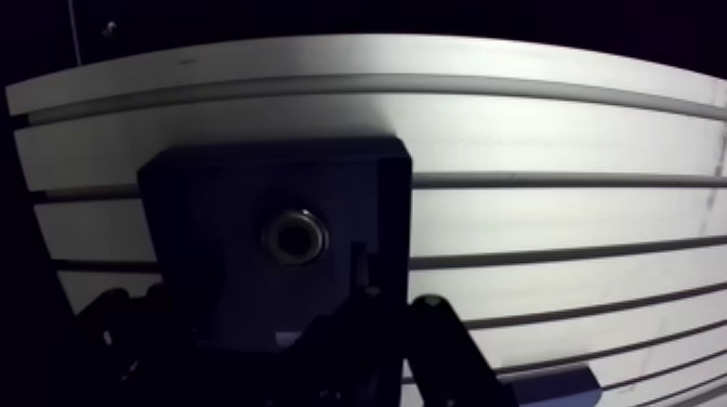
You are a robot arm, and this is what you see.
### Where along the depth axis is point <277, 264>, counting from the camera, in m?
0.213 meters

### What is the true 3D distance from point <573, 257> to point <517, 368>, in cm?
10.0 centimeters

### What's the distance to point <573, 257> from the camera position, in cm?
24.0 centimeters

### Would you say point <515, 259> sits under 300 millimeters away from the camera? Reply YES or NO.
YES

